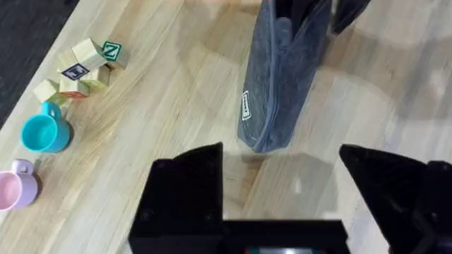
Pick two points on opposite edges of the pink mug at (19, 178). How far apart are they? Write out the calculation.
Physical size ≈ 6.8 cm
Edge pixels: (19, 159), (19, 208)
Size in pixels = 208 - 159 = 49 px
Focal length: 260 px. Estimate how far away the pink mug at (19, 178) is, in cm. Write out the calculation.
Depth = focal length · physical size / size in pixels = 260 · 6.8 / 49 = 36.1 cm
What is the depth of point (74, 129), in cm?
40.7
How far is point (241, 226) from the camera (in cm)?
10.7
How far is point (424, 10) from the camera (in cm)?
39.4
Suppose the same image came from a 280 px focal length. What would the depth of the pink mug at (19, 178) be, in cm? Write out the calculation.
Depth = focal length · physical size / size in pixels = 280 · 6.8 / 49 = 38.9 cm
